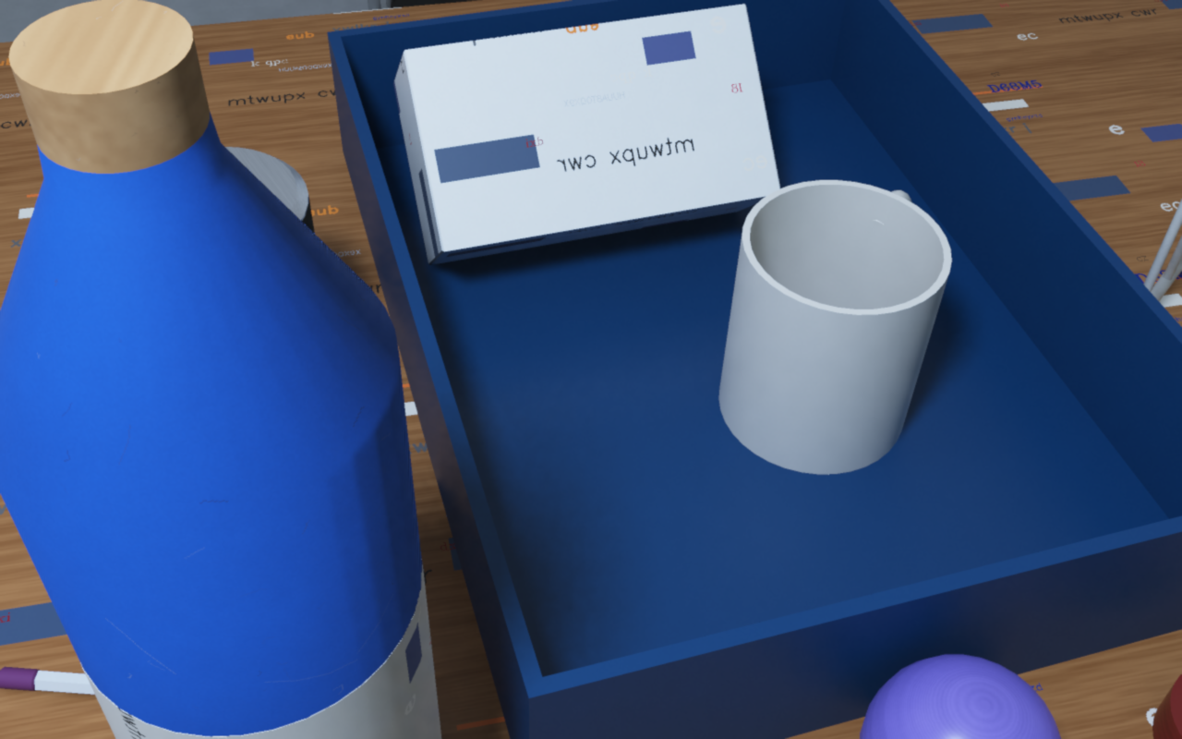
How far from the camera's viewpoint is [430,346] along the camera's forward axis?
50.5 cm

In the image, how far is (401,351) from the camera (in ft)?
1.971

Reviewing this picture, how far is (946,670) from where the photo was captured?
424 mm

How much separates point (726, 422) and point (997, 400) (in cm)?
12.8

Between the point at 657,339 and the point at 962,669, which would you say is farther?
the point at 657,339

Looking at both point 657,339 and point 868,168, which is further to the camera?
point 868,168

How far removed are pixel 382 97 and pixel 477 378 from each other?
190 mm

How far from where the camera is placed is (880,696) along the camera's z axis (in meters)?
0.434

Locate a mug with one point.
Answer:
[823, 357]

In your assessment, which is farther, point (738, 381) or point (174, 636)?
point (738, 381)

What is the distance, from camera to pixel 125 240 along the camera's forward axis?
0.744 ft

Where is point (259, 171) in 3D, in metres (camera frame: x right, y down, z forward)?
(-0.135, -0.080, 0.523)

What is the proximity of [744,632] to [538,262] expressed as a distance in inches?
11.13

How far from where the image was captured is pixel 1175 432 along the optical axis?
0.532m

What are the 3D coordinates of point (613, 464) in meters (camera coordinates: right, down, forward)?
(0.010, 0.041, 0.559)

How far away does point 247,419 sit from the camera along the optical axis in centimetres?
24.3

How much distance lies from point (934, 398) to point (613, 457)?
15.3cm

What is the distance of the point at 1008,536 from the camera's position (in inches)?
21.18
